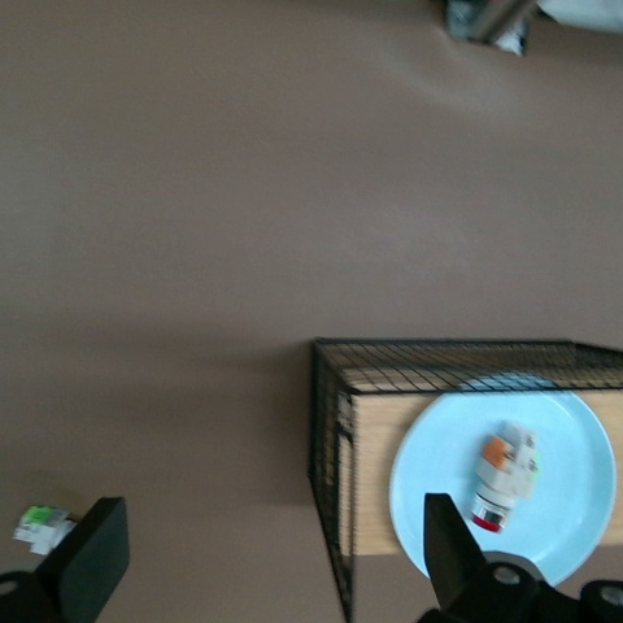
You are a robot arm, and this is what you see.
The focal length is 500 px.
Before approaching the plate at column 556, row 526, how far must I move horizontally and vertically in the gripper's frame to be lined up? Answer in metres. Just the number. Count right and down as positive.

[0.216, 0.135]

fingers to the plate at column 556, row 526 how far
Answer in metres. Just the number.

0.353

